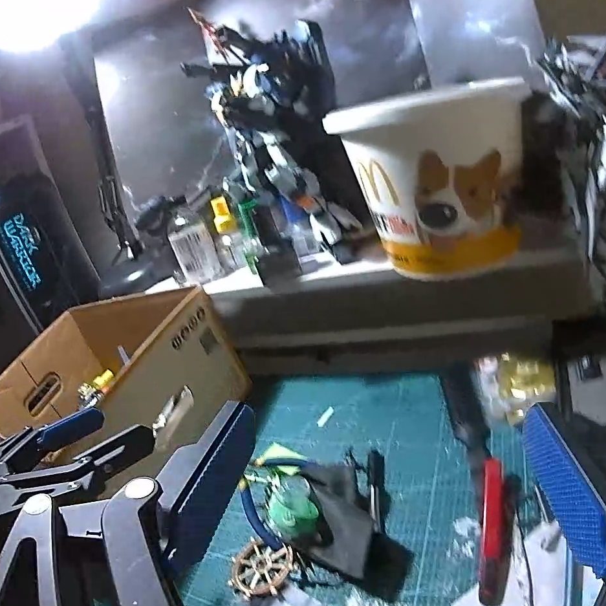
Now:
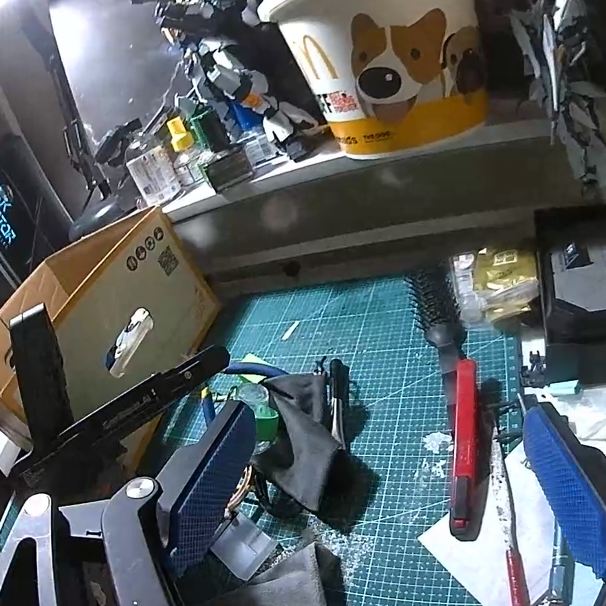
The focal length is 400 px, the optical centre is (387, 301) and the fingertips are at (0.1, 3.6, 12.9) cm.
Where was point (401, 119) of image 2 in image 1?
[452, 248]
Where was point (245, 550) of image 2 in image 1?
out of view
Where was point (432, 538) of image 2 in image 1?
[463, 605]
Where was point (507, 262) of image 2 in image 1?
[529, 371]
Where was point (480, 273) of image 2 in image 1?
[504, 379]
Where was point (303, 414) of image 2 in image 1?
[338, 498]
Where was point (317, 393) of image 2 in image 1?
[348, 478]
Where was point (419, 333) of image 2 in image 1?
[449, 431]
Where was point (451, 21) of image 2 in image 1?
[504, 159]
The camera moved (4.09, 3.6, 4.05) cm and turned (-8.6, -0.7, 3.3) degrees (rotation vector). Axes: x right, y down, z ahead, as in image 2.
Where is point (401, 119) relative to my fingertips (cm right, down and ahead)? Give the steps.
Same point in image 1: (452, 248)
Lens distortion: too large to triangulate
Depth ≈ 25.4 cm
Right of the camera ≈ 1.0 cm
Down from the camera ≈ -12.5 cm
Offset = (right, down, depth) - fingertips = (1.0, -12.5, 25.4) - (0.1, 3.6, 12.9) = (0.9, -16.1, 12.5) cm
Would closing now pinch that exact spot? no
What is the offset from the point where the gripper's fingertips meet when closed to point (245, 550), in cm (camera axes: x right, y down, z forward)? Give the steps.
Same point in image 1: out of view, so can't triangulate
Depth ≈ 21.5 cm
Right of the camera ≈ -9.4 cm
Down from the camera ≈ 16.5 cm
Offset = (right, down, depth) - fingertips = (-9.4, 16.5, 21.5) - (0.1, 3.6, 12.9) = (-9.5, 12.9, 8.6) cm
Would closing now pinch that exact spot? no
